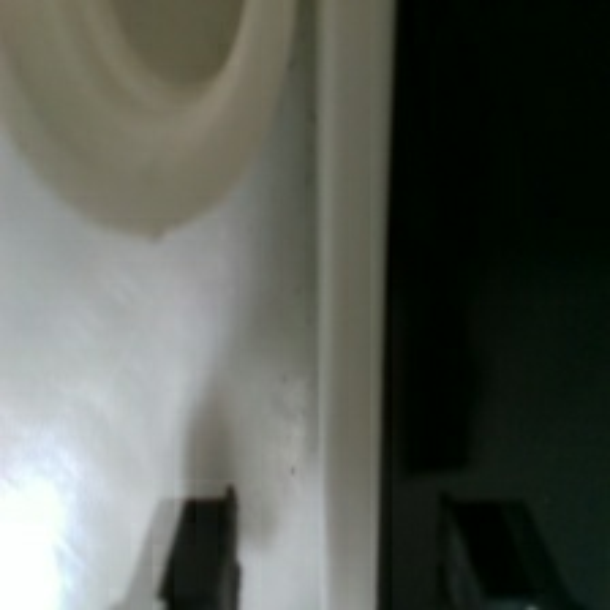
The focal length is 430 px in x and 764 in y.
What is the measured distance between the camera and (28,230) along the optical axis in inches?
3.37

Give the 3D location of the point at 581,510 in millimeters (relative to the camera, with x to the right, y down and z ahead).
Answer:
(68, 30, 108)

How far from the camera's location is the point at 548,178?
0.296ft

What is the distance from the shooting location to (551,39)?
3.32 inches

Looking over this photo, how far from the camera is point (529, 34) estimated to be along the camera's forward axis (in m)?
0.084

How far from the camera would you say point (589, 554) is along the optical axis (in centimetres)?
11.1

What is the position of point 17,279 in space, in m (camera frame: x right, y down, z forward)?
(-0.059, -0.002, 0.088)

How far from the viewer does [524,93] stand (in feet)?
0.284

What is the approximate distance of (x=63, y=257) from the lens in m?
0.087

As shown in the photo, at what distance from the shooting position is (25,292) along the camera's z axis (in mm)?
88

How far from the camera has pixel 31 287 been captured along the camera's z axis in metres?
0.088
